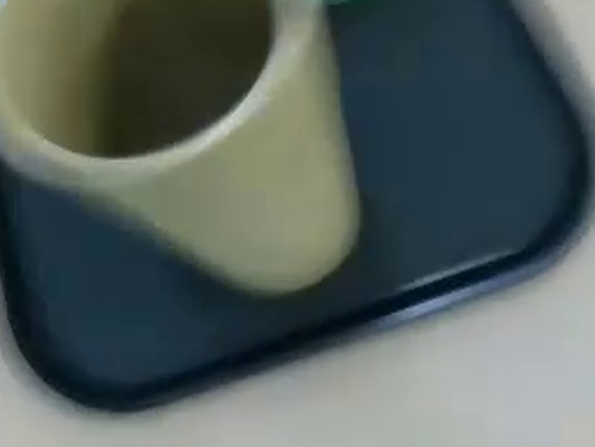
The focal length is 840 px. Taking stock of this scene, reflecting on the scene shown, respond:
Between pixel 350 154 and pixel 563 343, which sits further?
pixel 350 154

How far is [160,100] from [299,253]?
79mm

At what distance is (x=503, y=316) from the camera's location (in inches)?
12.57

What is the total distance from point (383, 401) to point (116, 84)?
0.507 feet

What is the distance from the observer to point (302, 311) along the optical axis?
33.1 centimetres

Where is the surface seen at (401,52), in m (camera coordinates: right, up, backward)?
(0.045, 0.075, -0.360)

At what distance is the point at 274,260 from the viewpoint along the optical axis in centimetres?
28.7

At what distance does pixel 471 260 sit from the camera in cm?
32.4

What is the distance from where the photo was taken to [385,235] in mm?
335

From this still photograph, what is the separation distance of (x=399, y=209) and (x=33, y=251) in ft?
0.53

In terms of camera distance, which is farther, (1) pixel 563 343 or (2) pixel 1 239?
(2) pixel 1 239

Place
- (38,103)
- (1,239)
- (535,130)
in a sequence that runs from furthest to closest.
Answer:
(1,239) → (535,130) → (38,103)

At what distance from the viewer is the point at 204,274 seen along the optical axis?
34.3 centimetres

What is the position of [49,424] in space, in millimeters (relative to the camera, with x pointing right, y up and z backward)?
(-106, -85, -339)

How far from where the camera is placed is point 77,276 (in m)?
0.35

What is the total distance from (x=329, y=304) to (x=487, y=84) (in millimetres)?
115

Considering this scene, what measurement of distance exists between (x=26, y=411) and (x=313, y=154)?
0.621 ft

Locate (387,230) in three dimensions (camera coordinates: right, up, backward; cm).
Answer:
(3.6, -0.2, -33.6)

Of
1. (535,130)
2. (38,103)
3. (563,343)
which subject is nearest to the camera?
(38,103)

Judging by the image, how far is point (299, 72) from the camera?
0.20 metres

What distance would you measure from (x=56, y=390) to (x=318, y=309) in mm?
113

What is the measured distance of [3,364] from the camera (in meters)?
0.35
